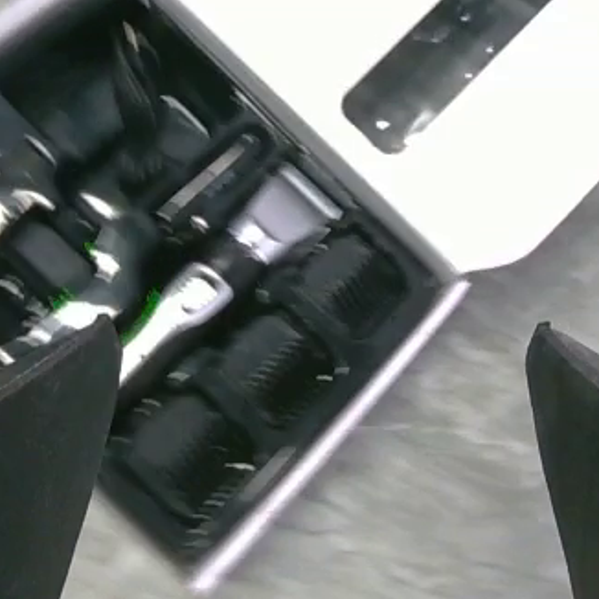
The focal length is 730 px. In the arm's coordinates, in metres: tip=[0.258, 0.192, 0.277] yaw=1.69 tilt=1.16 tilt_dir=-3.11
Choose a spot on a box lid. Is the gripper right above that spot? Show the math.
Box lid: at (480, 19)
Going straight down, the gripper lands at: (254, 411)
Gap right in the image ≈ 0.115 m
Gap up in the image ≈ 0.214 m
Image right, in the arm's axes = (cos(yaw), sin(yaw)) = (cos(1.69), sin(1.69)) = (-0.119, 0.993)
Image up, in the arm's axes = (-sin(yaw), cos(yaw)) = (-0.993, -0.119)
Move = gap right × image right + gap up × image up = 0.115 × (-0.119, 0.993) + 0.214 × (-0.993, -0.119) = (-0.226, 0.089) m
Goal = tip + move = (0.258, 0.192) + (-0.226, 0.089) = (0.032, 0.281) m
Distance to move = √((-0.226)² + 0.089²) = 0.243 m
Lined up (within 0.02 m)? 0.243 ≥ 0.02, so no
